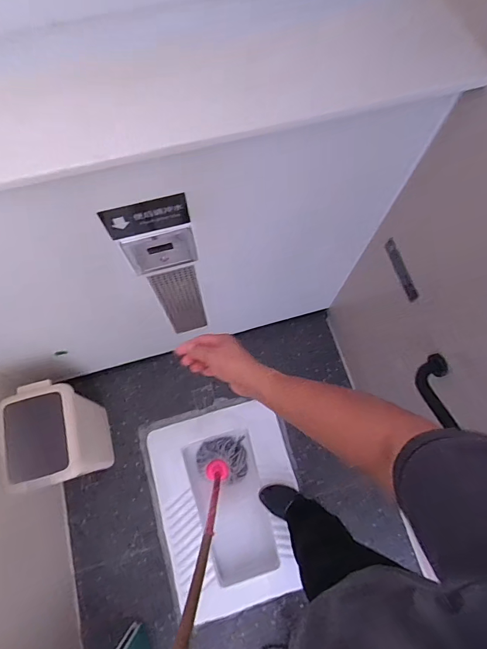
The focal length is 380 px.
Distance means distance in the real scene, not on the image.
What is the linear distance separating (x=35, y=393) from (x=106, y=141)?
2.103 ft

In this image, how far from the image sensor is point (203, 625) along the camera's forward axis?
3.601ft

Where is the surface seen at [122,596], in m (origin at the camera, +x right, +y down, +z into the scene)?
(-0.355, 0.799, 1.121)

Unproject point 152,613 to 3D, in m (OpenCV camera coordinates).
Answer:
(-0.263, 0.833, 1.101)

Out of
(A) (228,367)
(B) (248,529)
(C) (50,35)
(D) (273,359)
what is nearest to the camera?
(A) (228,367)

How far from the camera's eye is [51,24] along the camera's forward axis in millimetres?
642

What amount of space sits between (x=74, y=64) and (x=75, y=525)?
1222 mm

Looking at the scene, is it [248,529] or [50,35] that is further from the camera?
[248,529]

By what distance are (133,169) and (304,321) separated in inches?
28.98

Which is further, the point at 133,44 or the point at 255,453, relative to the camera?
the point at 255,453

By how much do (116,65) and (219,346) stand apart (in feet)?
1.80

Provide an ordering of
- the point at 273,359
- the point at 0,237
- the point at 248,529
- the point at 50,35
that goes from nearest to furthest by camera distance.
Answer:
the point at 50,35 < the point at 0,237 < the point at 248,529 < the point at 273,359

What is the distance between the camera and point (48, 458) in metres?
0.95

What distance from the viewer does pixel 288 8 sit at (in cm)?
57.4

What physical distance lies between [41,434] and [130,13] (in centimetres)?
92.0

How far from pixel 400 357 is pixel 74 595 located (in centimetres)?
117.2

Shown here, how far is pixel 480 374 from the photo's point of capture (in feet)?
2.24

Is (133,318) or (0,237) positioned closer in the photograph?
(0,237)

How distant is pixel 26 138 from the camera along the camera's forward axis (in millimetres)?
700

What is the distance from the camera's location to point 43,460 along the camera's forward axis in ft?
3.11

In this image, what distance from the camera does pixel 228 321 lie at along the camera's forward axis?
1.39 meters

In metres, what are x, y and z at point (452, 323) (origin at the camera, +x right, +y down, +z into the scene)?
(0.390, -0.003, 0.712)

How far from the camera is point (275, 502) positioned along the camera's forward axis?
117.5cm
